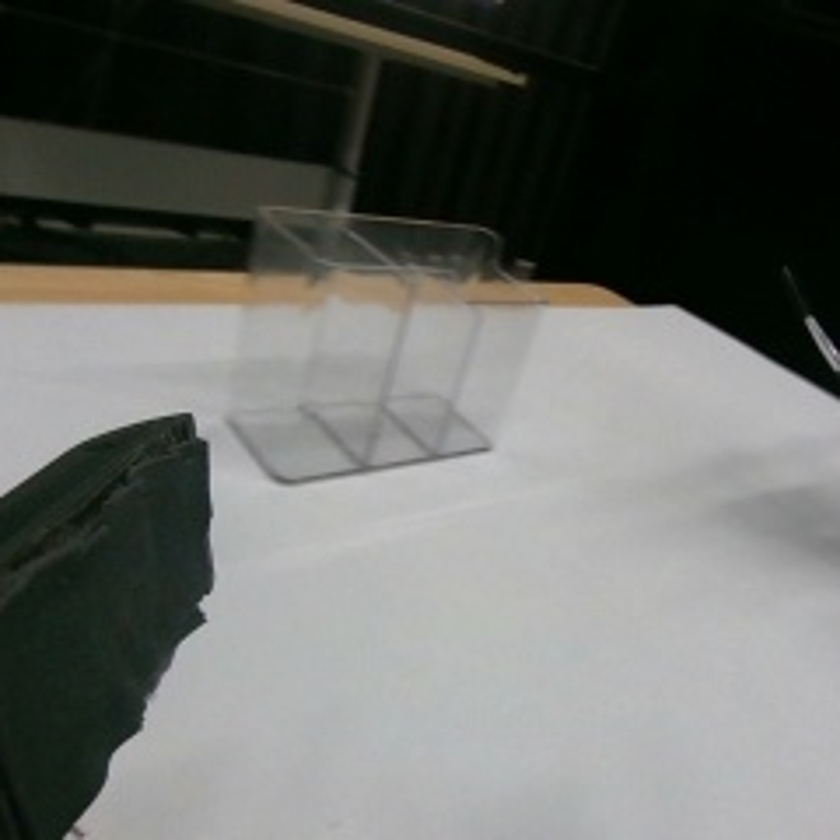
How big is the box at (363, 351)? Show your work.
True size: about 13.0 cm
Edges: (239, 339), (518, 367)
Size in pixels = sqrt((518 - 239)^2 + (367 - 339)^2) = 280 px
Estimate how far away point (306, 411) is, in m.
0.311
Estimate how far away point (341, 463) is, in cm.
33.9
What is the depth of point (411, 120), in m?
2.330
